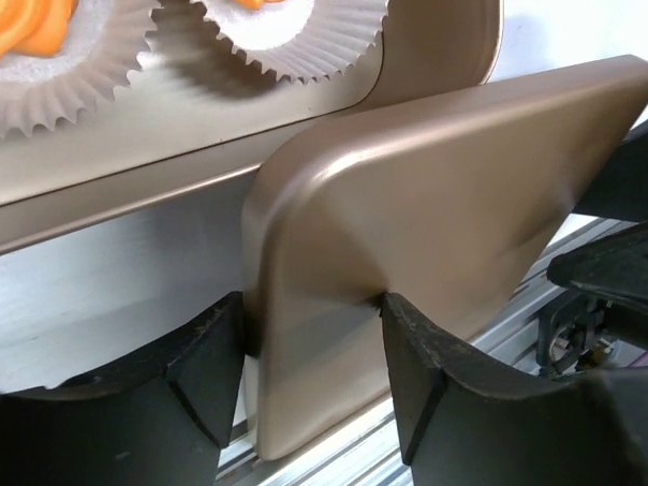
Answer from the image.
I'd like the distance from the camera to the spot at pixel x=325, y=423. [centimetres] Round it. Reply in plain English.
The z-distance from the camera to the spot at pixel x=325, y=423 is 21 centimetres.

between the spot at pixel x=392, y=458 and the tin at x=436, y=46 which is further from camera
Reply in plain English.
Of the pair the spot at pixel x=392, y=458 and the tin at x=436, y=46, the one farther out is the spot at pixel x=392, y=458.

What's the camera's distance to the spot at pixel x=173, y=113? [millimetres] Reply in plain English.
The spot at pixel x=173, y=113 lies at roughly 135 millimetres from the camera.

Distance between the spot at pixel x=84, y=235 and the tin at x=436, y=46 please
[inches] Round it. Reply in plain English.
The Euclidean distance from the spot at pixel x=84, y=235 to the tin at x=436, y=46 measures 5 inches.

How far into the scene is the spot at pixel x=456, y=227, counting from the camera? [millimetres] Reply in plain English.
The distance from the camera to the spot at pixel x=456, y=227 is 149 millimetres.

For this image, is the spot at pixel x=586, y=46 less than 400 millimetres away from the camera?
Yes

